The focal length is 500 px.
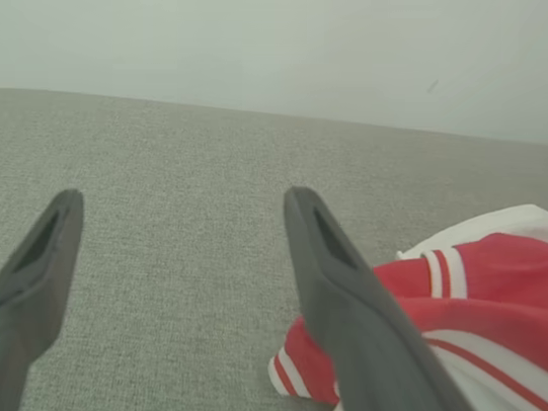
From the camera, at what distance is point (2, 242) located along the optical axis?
0.842 feet

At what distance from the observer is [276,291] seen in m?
0.266

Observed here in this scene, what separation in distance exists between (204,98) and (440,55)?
0.296m

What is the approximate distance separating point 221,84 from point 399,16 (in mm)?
227

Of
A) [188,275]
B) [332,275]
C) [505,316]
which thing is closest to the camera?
[332,275]

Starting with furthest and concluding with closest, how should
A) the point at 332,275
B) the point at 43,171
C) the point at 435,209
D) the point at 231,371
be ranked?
the point at 435,209, the point at 43,171, the point at 231,371, the point at 332,275

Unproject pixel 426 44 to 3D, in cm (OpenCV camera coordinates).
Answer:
(18.3, -19.8, 63.7)

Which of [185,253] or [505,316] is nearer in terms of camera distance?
[505,316]

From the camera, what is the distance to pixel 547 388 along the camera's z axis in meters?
0.189

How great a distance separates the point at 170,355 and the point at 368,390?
16.4 centimetres

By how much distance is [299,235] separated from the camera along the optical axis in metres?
0.102

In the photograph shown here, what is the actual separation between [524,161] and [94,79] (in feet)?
1.591

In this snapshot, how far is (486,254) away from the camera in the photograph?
26.0 centimetres

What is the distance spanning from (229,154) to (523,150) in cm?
28.7

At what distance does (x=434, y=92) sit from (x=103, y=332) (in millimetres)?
565

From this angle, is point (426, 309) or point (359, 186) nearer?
point (426, 309)

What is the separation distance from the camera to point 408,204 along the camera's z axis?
36.0 centimetres

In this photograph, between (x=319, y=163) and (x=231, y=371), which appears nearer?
(x=231, y=371)

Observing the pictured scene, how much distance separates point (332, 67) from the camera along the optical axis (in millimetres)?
638

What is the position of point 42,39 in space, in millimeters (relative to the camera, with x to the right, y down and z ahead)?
(-292, -212, 576)

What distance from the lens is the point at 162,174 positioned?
33.6 centimetres

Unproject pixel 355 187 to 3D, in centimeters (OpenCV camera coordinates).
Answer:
(5.5, -1.3, 36.7)

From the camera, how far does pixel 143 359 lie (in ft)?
0.720
